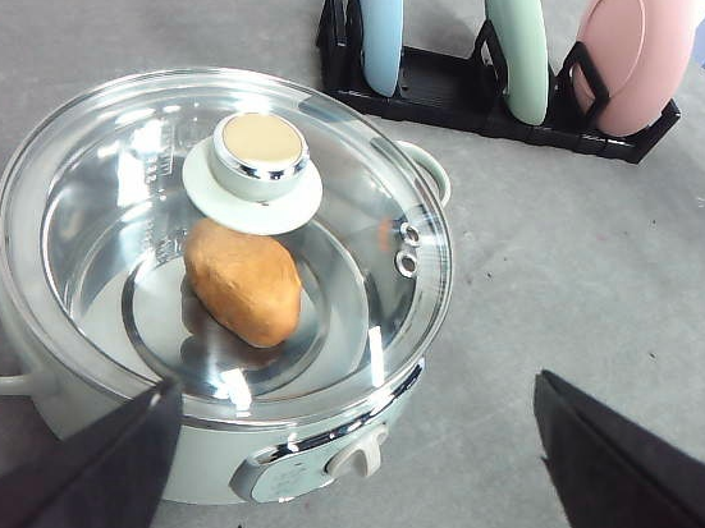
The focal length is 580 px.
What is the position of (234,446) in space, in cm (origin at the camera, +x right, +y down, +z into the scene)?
(-5.3, 8.3, 26.7)

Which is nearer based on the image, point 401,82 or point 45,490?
point 45,490

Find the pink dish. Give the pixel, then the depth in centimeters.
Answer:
(639,38), 59.0 centimeters

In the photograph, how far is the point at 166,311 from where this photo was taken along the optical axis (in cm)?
39.2

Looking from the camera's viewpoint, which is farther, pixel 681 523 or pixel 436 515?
pixel 436 515

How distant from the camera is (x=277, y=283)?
34.6cm

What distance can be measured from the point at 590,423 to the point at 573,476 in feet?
0.04

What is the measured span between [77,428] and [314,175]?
0.577 feet

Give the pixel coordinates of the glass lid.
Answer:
(324, 212)

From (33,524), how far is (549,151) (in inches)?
27.01

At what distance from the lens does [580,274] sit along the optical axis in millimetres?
574

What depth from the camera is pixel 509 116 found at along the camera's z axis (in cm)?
66.1

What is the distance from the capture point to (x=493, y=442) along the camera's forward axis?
1.451ft

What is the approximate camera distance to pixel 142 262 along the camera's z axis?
39.8cm

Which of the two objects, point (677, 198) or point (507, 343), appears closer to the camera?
point (507, 343)

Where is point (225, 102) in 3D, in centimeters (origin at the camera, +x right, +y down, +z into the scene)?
(-8.4, -10.7, 38.7)

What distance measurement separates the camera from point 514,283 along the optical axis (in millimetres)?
543

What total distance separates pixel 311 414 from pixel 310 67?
480 mm

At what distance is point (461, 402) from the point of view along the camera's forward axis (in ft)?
1.50
